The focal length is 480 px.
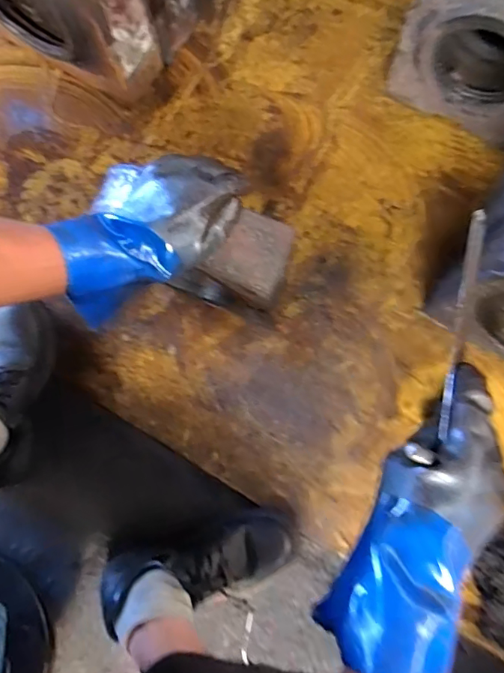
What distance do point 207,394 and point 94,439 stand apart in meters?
0.188

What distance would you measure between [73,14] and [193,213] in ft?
1.260

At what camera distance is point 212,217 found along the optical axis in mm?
490

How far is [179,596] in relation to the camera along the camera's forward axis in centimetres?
59.9

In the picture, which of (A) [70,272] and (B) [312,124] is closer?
(A) [70,272]

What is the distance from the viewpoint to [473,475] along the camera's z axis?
1.093 feet

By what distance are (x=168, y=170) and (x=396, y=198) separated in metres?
0.436

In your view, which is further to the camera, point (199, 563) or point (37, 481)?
point (37, 481)

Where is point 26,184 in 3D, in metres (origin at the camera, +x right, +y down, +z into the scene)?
(-0.369, -0.252, 0.793)

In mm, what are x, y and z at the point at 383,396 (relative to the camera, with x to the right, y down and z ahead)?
(207, 91, 740)

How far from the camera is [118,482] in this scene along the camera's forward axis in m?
0.748

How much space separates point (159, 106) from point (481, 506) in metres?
0.771

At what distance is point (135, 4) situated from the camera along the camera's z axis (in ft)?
2.136

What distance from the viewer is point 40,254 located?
394 millimetres

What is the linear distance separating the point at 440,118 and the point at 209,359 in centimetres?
56.8

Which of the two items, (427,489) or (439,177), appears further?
(439,177)

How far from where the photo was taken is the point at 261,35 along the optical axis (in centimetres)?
83.0

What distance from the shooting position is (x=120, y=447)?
0.757 metres

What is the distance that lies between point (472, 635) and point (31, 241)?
76.2 centimetres

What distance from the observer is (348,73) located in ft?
2.662

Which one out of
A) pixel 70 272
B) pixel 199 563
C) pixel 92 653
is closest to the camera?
pixel 70 272

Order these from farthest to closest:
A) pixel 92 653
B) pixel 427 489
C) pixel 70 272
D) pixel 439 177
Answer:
1. pixel 439 177
2. pixel 92 653
3. pixel 70 272
4. pixel 427 489

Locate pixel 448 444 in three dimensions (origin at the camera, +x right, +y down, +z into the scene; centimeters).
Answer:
(14.4, 7.8, 34.6)
